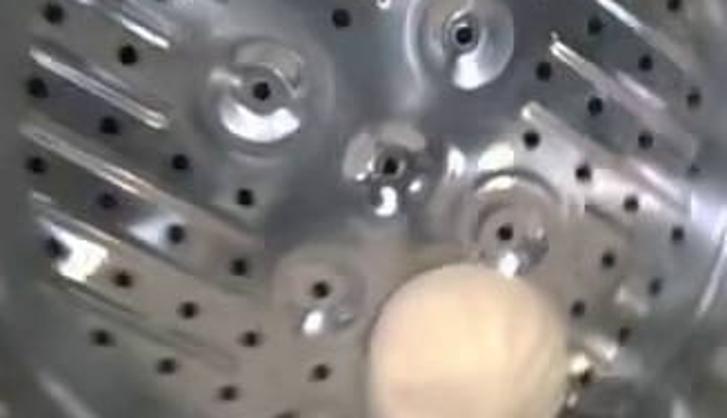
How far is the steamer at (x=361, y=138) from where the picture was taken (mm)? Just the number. 261
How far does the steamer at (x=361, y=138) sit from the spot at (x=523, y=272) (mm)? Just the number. 81
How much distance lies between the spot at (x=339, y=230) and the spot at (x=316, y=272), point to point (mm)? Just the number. 18
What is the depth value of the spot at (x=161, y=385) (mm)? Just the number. 267
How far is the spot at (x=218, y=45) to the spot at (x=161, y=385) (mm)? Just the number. 122
